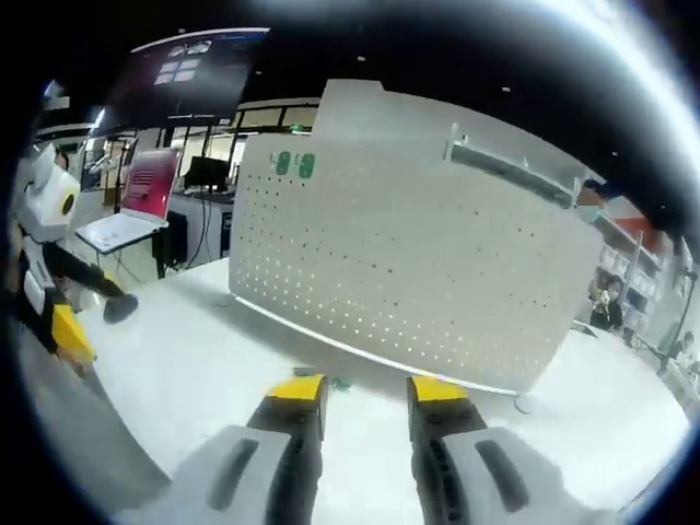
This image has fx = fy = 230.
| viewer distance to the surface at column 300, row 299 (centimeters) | 43 |
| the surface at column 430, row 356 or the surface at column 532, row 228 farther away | surface at column 430, row 356 |
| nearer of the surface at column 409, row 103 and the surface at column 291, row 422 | surface at column 291, row 422 |
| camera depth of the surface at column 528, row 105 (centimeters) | 160 |
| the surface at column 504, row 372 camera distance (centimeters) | 36 |
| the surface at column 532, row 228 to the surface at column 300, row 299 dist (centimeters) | 43 |
